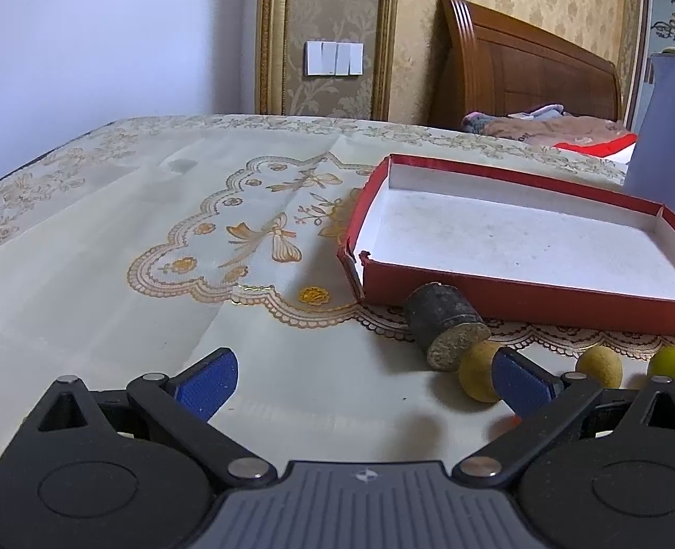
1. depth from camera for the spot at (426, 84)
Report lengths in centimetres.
118.1 cm
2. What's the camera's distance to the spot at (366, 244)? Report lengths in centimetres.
26.8 cm
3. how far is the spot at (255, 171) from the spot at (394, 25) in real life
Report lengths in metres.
0.835 m
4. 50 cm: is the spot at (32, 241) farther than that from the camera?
no
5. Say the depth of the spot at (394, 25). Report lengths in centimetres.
95.5 cm
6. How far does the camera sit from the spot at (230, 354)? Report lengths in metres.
0.133 m
